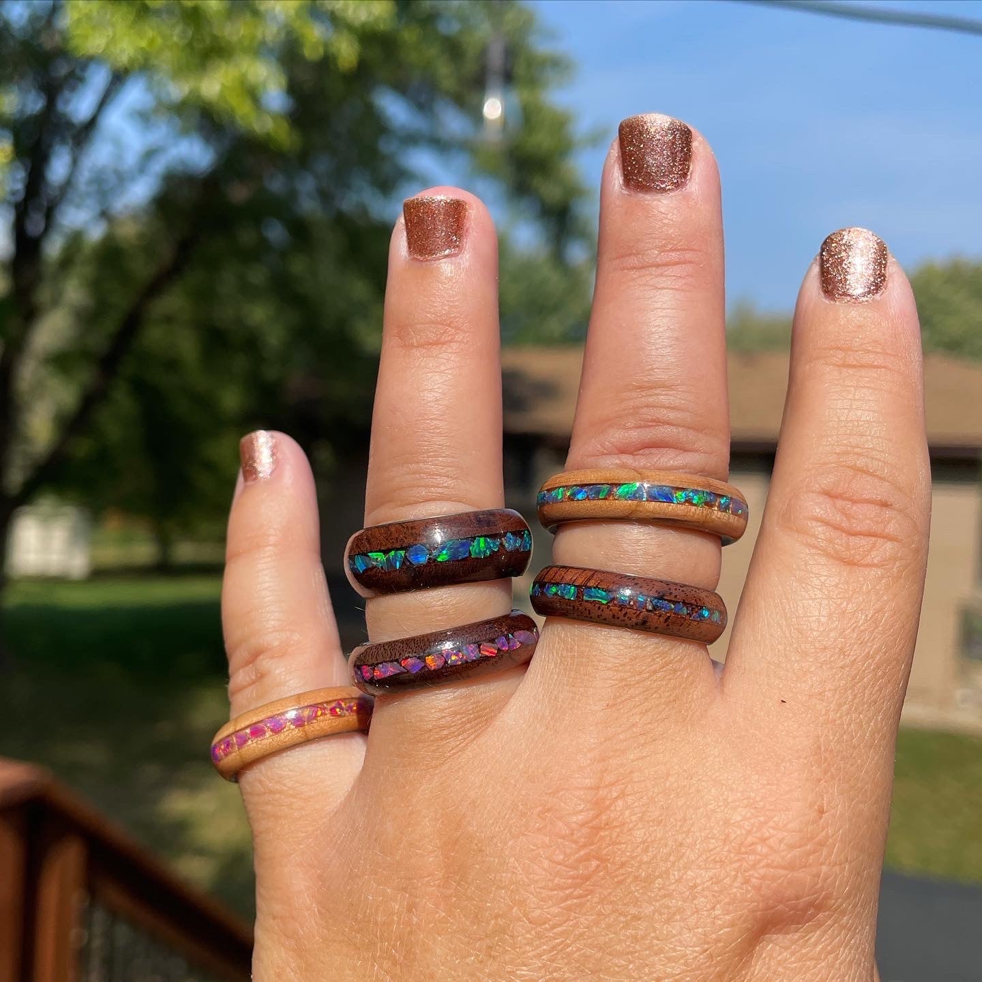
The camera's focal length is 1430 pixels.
<question>What does the pink opal inlay ring seen at <445, 655> measure lengthwise, in mm?</question>
<answer>23</answer>
<question>What's the end-to-end length of the stacked ring seen at <644, 501>, in mm?</question>
<answer>25</answer>
<question>Ignore everything else; how wide is the stacked ring seen at <644, 501>, in mm?</question>
<answer>6</answer>
<question>What's the actual width across the pink opal inlay ring seen at <445, 655>, in mm?</question>
<answer>6</answer>
